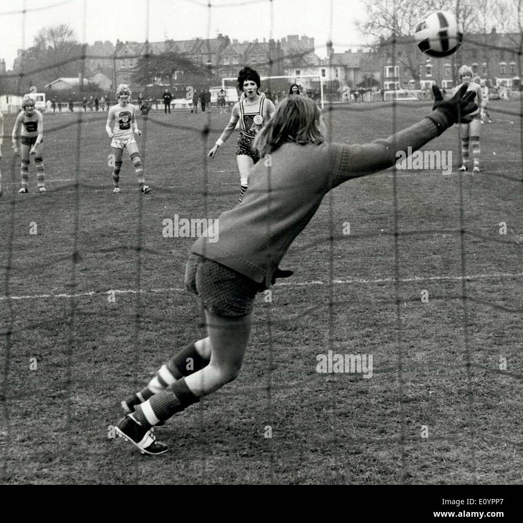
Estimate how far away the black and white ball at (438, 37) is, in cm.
515.2
